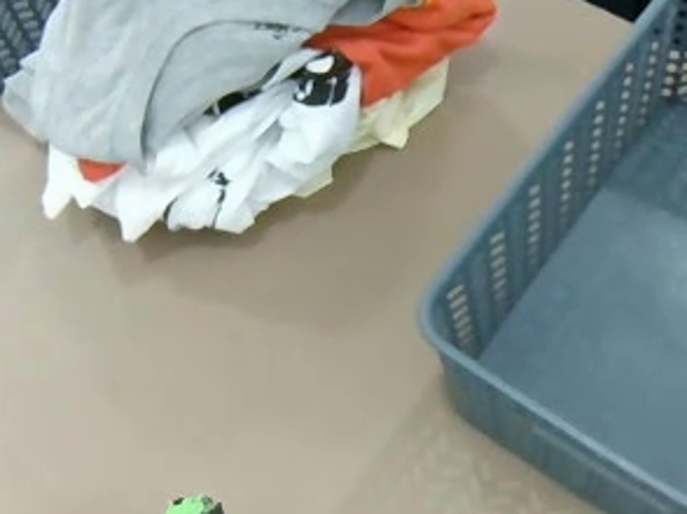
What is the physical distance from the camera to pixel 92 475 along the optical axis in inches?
20.01

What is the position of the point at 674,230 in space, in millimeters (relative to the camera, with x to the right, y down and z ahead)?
(212, -18, 519)

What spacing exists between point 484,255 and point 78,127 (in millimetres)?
256

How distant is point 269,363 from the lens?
1.720 ft

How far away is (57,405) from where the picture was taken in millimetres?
534

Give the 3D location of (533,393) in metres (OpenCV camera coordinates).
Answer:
(0.110, 0.080, 0.485)

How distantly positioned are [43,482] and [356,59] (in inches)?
12.94

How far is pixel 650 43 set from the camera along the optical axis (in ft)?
1.544

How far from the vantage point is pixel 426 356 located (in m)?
0.510

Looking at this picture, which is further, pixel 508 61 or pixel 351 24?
pixel 508 61

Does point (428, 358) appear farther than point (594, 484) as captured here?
Yes

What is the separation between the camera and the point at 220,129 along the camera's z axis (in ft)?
1.648

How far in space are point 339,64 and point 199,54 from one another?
84 millimetres

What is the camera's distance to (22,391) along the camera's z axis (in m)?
0.543

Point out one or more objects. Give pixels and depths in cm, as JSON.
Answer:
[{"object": "red-orange T-shirt", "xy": [414, 22], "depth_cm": 52.6}]

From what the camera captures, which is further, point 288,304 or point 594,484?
point 288,304

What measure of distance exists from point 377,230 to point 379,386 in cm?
10.7

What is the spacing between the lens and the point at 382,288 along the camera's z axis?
1.759 feet
